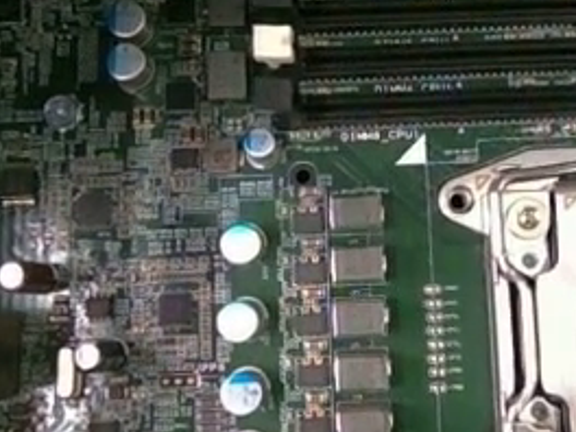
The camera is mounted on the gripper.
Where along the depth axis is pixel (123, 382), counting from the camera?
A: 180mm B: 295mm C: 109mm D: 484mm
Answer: A: 180mm
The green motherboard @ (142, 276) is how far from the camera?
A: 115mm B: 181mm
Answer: B: 181mm
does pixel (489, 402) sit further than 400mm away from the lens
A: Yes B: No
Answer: B: No
